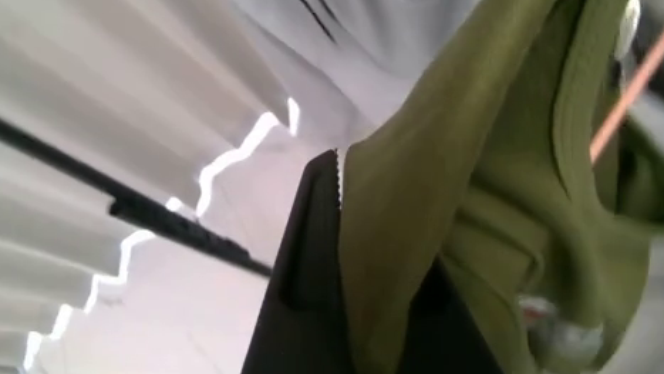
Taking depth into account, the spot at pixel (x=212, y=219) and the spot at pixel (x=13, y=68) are 0.713m apart.
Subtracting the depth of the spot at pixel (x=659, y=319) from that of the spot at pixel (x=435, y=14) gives -0.246m.
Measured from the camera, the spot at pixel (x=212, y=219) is 1.503m away.
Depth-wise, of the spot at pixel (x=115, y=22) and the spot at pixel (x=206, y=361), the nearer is the spot at pixel (x=115, y=22).
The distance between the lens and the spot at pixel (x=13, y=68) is 1.014m.
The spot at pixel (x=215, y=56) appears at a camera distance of 1.276m.
